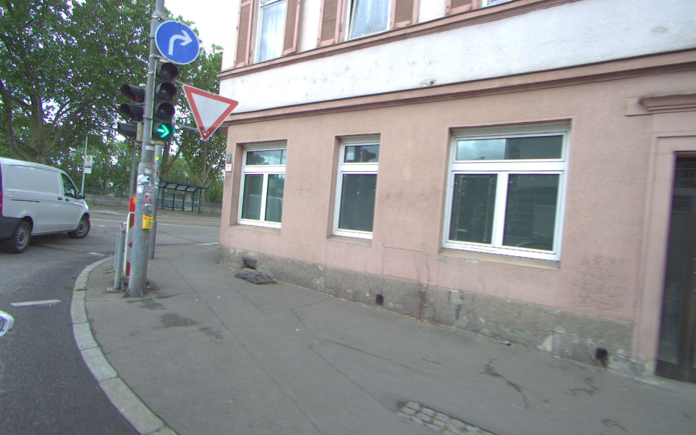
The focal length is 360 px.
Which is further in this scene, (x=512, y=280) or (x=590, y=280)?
(x=512, y=280)

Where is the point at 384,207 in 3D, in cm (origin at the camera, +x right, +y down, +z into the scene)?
(59, -33, 606)

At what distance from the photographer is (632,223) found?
422 cm

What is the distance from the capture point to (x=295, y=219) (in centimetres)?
716

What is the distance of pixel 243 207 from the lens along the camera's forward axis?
8.40 meters

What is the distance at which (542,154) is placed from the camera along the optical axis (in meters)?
4.97

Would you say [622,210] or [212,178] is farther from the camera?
[212,178]

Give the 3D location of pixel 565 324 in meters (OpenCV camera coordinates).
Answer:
(2.73, 1.19, 4.53)

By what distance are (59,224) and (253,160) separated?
215 inches

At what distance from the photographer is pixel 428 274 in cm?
559

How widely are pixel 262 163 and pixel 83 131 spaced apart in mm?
32202

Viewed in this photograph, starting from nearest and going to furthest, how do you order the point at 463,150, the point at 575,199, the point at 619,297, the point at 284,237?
the point at 619,297 < the point at 575,199 < the point at 463,150 < the point at 284,237

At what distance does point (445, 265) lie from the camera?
17.8 ft

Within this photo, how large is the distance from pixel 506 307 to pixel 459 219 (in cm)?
143

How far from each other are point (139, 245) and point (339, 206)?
3.37 metres

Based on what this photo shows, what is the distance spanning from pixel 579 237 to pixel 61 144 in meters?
43.2

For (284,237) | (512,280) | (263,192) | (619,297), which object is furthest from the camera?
(263,192)

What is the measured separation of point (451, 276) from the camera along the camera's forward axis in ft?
17.7

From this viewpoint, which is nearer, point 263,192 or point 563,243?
point 563,243

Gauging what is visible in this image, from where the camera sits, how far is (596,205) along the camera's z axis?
4.42 m

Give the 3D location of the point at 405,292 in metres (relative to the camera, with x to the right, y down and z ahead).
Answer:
(0.89, 1.01, 5.76)

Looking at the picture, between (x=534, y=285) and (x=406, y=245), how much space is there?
1.91m

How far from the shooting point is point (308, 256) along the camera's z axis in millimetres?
6931
